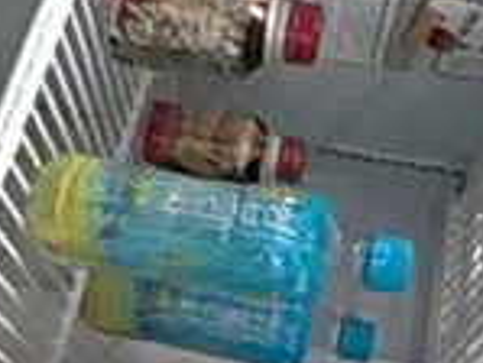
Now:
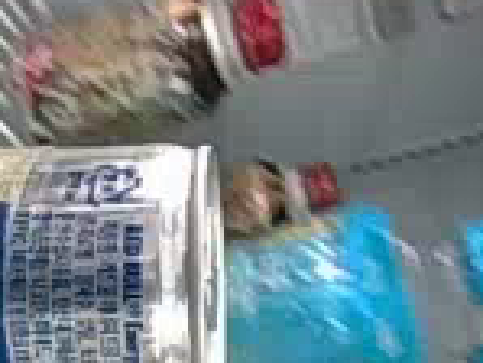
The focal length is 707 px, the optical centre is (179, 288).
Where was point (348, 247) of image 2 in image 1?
[301, 215]
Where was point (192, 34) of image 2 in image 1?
[258, 16]
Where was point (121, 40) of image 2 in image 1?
[206, 0]
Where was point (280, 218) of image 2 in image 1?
[252, 166]
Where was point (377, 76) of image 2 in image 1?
[369, 90]
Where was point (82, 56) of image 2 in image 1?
out of view
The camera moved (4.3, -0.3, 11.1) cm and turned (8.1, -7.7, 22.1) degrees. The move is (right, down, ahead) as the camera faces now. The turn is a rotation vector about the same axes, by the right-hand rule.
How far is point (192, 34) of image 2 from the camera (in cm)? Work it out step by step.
Match in image 1: (258, 16)
Lens distortion: small
Without the rotation = (258, 16) rotated by (-8.1, 7.7, -22.1) degrees = (261, 93)
Parallax in x = 261 − 192 = 69 px
Pixels from centre = 261 − 179 = 82 px
Depth = (focal length × move right − pixels from centre × move ahead) ÷ parallax = (707 × 4.3 − 82 × 11.1) ÷ 69 = (3040.1 − 910.2) ÷ 69 = 2129.9 ÷ 69 = 30.9 cm
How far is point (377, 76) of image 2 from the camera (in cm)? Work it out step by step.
Match in image 1: (369, 90)
Lens distortion: small
Without the rotation = (369, 90) rotated by (-8.1, 7.7, -22.1) degrees = (393, 112)
Parallax in y = 112 − 76 = 36 px
Pixels from centre = 112 − 288 = -176 px
Depth = (focal length × move down − pixels from centre × move ahead) ÷ parallax = (707 × (-0.3) − (-176) × 11.1) ÷ 36 = (-212.1 − (-1953.6)) ÷ 36 = 1741.5 ÷ 36 = 48.4 cm
